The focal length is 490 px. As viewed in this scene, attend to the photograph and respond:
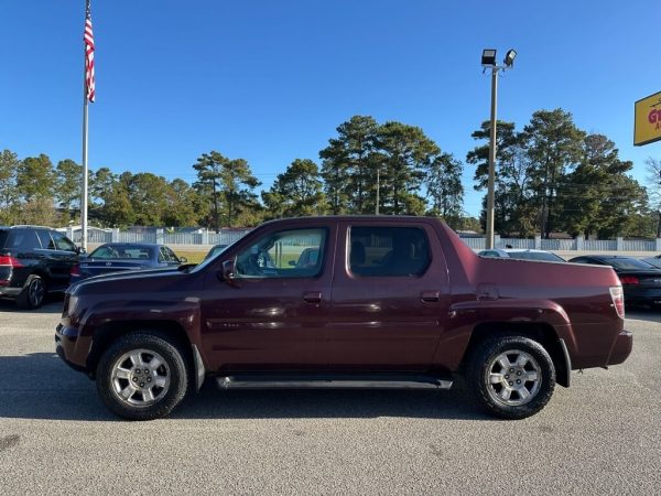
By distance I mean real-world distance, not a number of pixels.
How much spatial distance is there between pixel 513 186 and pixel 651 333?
64.4 metres

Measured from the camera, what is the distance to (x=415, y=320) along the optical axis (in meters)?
4.28

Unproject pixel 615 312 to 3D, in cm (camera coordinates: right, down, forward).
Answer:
(258, 58, 444)

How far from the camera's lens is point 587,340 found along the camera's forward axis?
14.5 feet

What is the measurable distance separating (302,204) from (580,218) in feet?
121

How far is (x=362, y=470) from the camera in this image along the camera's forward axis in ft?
11.1

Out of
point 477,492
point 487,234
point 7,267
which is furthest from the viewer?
point 487,234

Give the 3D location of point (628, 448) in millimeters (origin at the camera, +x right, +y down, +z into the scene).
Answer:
(2290, 1536, 3768)

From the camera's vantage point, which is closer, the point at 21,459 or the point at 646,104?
the point at 21,459

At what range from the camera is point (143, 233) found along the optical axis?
6456 centimetres

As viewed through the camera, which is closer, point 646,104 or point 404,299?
point 404,299

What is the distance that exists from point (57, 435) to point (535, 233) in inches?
2787

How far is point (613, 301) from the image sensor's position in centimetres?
444

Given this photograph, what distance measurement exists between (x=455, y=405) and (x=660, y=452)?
1676 mm

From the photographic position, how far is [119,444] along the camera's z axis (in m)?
3.79

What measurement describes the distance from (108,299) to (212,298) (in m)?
0.89

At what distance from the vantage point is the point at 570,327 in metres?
4.37

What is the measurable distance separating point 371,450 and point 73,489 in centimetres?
203

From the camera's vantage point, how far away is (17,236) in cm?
1009

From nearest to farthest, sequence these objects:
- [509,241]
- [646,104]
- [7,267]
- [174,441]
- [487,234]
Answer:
1. [174,441]
2. [7,267]
3. [487,234]
4. [646,104]
5. [509,241]

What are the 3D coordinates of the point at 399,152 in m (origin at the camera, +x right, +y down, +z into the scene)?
(8.30, -11.49, 59.12)

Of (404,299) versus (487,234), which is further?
(487,234)

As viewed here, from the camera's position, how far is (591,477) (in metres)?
3.29
